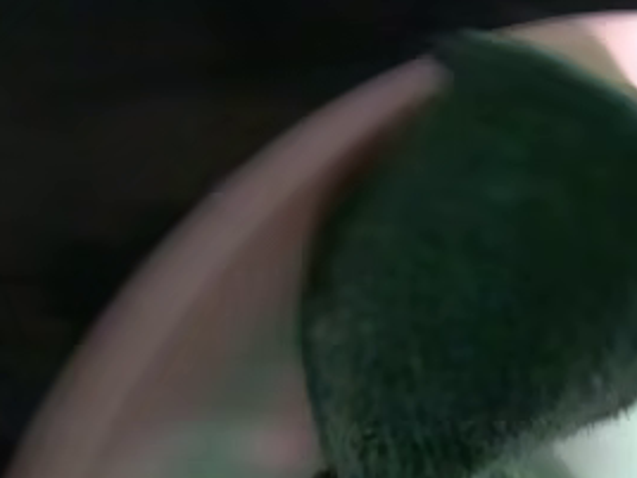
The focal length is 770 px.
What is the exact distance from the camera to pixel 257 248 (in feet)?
0.35

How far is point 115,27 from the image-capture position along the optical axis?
103mm

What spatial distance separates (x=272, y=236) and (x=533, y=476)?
5.4cm

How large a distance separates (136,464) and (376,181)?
5.1 centimetres

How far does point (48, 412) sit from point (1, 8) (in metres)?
0.05

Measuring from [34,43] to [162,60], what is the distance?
1.6cm

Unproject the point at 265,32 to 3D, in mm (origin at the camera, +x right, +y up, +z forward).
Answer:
(-7, 28, 107)

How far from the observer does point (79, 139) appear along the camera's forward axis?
102 mm

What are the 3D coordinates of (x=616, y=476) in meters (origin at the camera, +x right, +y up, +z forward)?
(0.047, -0.038, 0.118)

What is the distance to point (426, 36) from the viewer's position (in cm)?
11.2

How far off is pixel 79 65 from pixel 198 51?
0.050 ft

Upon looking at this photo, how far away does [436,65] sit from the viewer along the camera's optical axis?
11.2cm

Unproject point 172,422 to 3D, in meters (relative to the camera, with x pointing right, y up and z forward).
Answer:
(-0.020, -0.025, 0.108)

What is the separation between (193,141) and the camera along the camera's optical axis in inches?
4.14

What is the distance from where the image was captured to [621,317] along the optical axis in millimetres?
116

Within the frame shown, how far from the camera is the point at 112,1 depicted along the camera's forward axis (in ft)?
0.34

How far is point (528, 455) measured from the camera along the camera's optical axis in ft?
0.38
